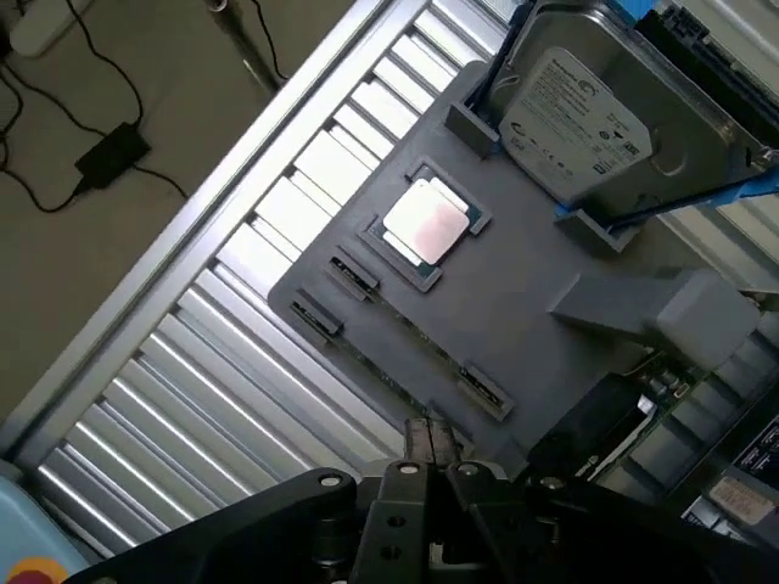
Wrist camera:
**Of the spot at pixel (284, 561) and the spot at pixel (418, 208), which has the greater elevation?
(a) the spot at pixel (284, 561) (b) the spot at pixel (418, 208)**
a

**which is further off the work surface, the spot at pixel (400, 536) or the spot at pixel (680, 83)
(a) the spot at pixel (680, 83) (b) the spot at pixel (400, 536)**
b

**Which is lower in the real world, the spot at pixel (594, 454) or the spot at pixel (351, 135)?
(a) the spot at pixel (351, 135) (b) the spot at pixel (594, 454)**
a

